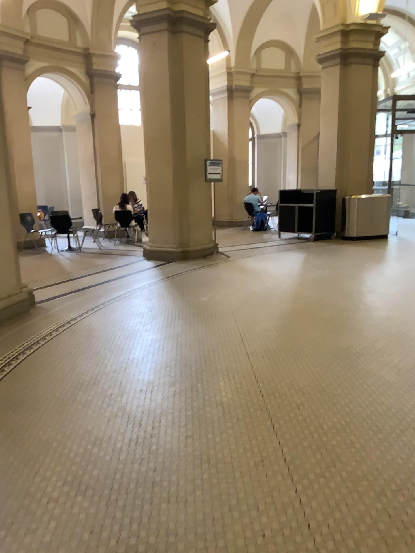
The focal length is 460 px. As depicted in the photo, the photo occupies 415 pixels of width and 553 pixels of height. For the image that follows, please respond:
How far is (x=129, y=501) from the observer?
2111mm

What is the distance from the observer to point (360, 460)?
238 cm

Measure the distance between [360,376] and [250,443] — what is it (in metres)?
1.23

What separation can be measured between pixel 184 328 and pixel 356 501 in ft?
8.83

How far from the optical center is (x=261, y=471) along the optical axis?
231 centimetres

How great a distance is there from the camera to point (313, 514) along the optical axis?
2004 mm

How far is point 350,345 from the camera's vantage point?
3996mm

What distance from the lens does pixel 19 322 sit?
4.86 meters

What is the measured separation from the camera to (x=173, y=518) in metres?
2.00

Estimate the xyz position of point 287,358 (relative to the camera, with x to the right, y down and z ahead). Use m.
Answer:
(0.64, 0.68, 3.73)

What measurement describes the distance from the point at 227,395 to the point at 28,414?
128 cm

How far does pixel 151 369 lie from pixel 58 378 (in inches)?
27.3

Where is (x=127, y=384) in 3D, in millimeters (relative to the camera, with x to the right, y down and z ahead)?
(-581, 789, 3320)

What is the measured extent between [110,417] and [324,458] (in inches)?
51.1

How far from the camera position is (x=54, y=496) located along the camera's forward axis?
2146mm

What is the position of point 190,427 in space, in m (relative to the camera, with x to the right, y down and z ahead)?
(-0.11, 0.90, 2.72)

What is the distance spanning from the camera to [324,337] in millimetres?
4219
